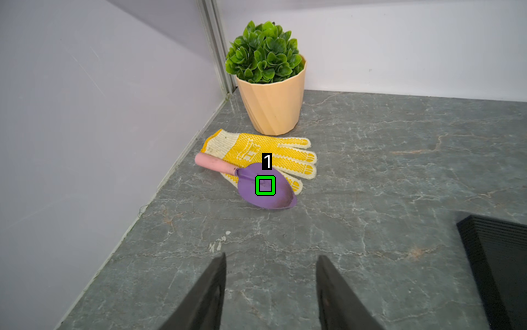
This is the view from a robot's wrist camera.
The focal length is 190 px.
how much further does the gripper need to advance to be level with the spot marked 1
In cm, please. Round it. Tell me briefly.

Approximately 19 cm.

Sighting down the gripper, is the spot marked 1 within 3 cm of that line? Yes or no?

no

